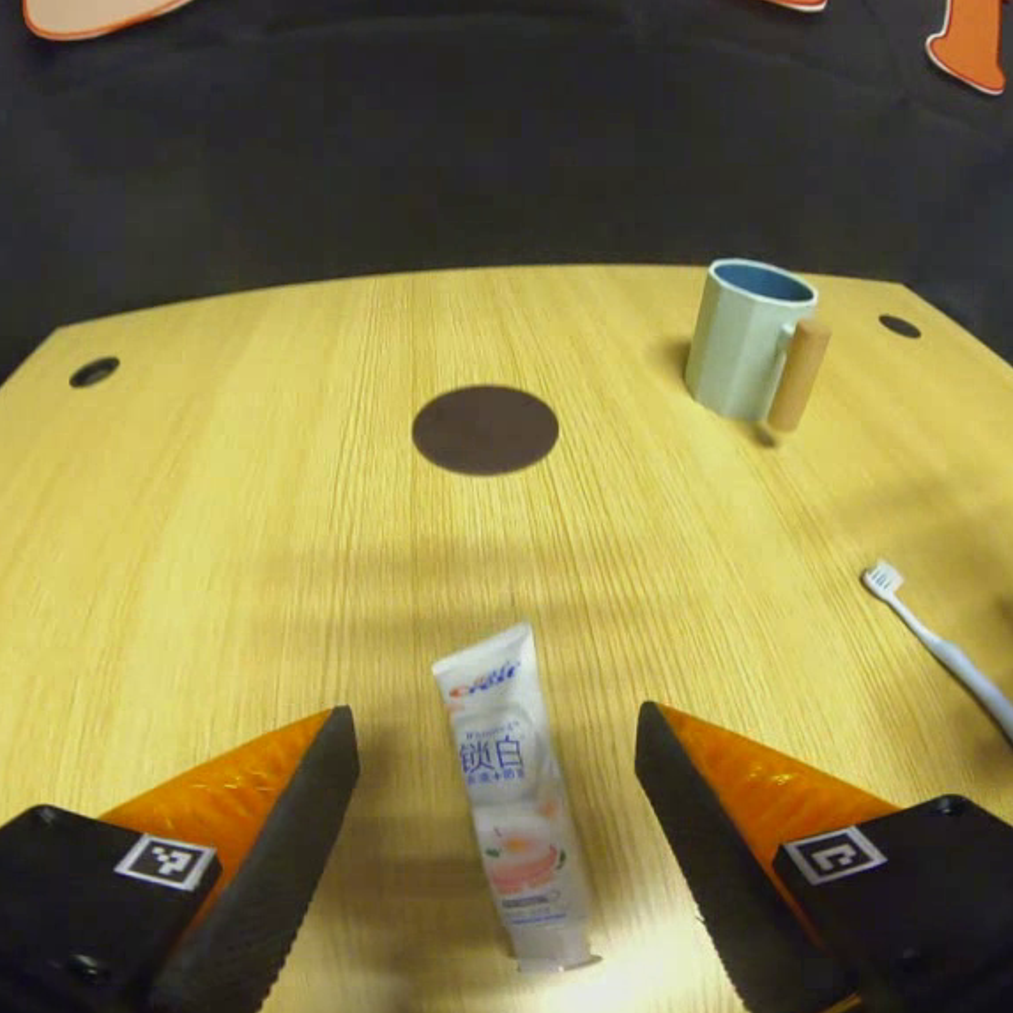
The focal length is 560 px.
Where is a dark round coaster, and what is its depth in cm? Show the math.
Position in the image: (481, 425)
Edge pixels: (412, 430), (557, 430)
Size in pixels = 557 - 412 = 145 px
Actual size ~ 8.1 cm
Depth = focal length * actual size / size in pixels = 560 * 8.1 / 145 = 31.3 cm
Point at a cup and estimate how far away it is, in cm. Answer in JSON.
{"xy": [755, 345], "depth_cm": 28.5}
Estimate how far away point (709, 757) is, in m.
0.108
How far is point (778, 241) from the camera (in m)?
0.488
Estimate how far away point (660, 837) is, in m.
0.152
